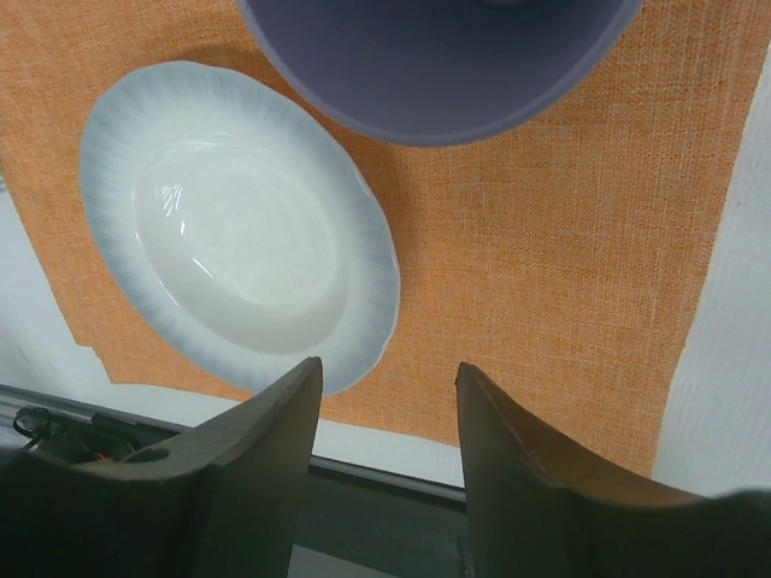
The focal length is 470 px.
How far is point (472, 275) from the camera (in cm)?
26.0
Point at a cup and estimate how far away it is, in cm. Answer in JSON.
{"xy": [440, 62], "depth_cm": 12.7}
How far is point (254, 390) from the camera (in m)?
0.32
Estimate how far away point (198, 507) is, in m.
0.07
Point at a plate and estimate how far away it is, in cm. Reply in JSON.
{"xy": [235, 222], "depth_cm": 29.1}
